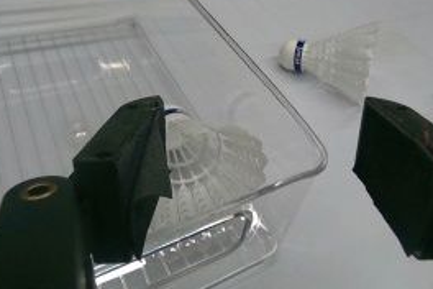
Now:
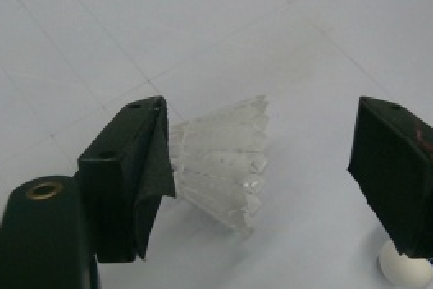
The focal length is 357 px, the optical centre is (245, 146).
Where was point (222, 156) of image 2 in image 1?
[359, 38]
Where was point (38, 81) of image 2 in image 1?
[237, 28]
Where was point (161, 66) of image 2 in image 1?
[304, 35]
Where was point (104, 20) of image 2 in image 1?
[271, 12]
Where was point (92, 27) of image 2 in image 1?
[265, 13]
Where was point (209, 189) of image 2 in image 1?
[349, 56]
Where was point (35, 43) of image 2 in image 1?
[235, 14]
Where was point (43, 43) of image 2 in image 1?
[239, 15]
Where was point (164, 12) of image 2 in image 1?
[305, 14]
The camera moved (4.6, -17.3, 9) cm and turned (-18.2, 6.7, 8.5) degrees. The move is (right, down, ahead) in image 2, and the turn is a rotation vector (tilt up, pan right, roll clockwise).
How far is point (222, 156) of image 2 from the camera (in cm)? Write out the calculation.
In image 1: (359, 38)
Lens distortion: small
Corrected for the turn = (359, 38) rotated by (18.2, -6.7, -8.5) degrees = (301, -114)
Disparity in y = -114 - 156 = -270 px
Pixels from centre = -114 - 146 = -260 px
Depth = (focal length * move down - pixels from centre * move ahead) / disparity = (357 * (-17.3) - (-260) * 9) / (-270) = (-6176.1 - (-2340)) / (-270) = -3836.1 / (-270) = 14.2 cm
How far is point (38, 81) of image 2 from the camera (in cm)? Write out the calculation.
In image 1: (237, 28)
Lens distortion: small
Corrected for the turn = (237, 28) rotated by (18.2, -6.7, -8.5) degrees = (159, -114)
Disparity in y = -114 - 81 = -195 px
Pixels from centre = -114 - 146 = -260 px
Depth = (focal length * move down - pixels from centre * move ahead) / disparity = (357 * (-17.3) - (-260) * 9) / (-195) = (-6176.1 - (-2340)) / (-195) = -3836.1 / (-195) = 19.7 cm
